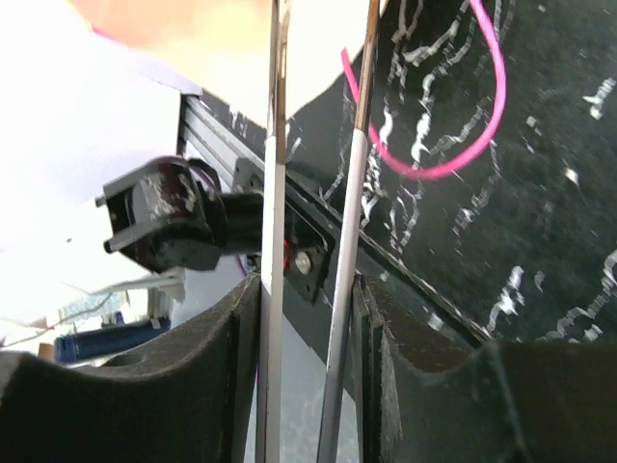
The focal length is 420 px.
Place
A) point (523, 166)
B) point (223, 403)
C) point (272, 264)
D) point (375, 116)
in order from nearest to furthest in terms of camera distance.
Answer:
point (223, 403)
point (272, 264)
point (523, 166)
point (375, 116)

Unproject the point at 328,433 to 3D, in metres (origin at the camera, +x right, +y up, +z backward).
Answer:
(0.006, -0.062, -0.128)

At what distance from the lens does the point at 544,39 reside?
19.3 centimetres

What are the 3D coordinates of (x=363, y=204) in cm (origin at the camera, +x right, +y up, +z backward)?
(4.2, 2.0, -31.2)

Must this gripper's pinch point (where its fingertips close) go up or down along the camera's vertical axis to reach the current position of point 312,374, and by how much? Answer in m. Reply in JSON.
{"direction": "down", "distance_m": 0.116}

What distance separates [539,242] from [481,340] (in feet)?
0.22

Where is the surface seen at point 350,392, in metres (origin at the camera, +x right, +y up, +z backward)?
(0.034, -0.129, -0.331)

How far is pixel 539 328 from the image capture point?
8.03 inches

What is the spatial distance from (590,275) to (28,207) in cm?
67.3

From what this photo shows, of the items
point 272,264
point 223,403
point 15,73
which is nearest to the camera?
point 223,403

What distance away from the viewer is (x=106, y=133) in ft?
2.00

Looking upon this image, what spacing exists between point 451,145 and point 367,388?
182mm

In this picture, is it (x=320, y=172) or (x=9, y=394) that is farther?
(x=320, y=172)

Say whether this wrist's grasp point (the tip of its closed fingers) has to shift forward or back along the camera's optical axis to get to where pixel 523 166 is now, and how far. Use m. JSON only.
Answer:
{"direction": "forward", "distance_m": 0.056}

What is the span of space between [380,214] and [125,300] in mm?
786

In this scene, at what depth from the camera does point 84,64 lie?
55.2 centimetres

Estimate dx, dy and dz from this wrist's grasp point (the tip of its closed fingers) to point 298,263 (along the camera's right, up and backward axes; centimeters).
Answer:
(-0.9, -1.1, -24.0)

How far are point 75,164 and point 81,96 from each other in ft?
0.32

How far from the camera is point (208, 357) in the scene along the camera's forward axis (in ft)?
0.26

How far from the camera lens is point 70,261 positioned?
1.110 ft

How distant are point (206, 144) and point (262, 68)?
37.1 centimetres

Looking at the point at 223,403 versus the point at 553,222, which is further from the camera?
the point at 553,222

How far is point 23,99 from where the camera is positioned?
540 mm

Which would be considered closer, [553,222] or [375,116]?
[553,222]

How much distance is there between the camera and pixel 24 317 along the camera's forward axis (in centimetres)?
36.3

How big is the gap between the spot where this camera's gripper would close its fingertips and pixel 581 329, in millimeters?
135

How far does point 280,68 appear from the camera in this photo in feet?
0.49
